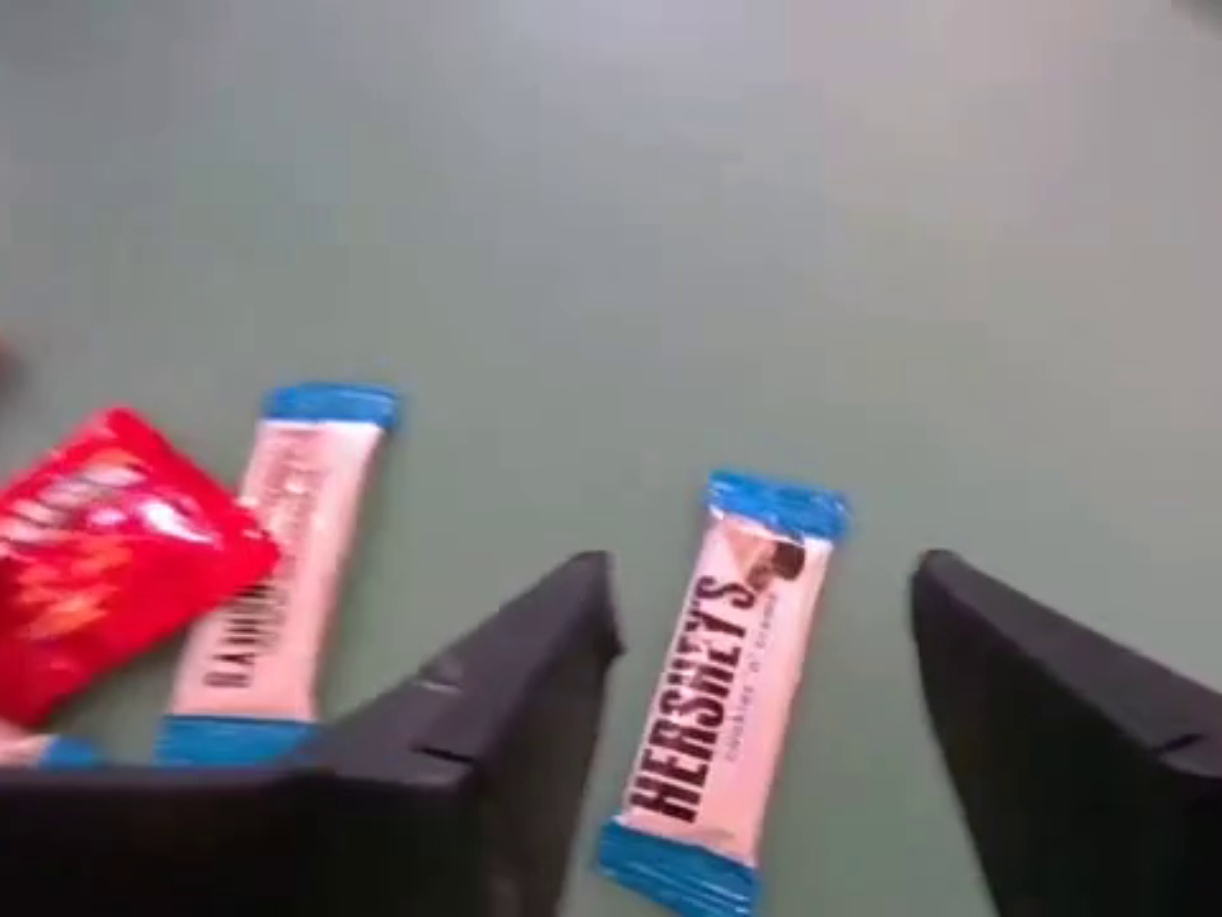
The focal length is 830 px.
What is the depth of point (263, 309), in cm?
22.3
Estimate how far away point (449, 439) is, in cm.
20.7
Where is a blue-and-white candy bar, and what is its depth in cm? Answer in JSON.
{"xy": [716, 668], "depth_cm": 18.3}
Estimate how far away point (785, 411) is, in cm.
21.4
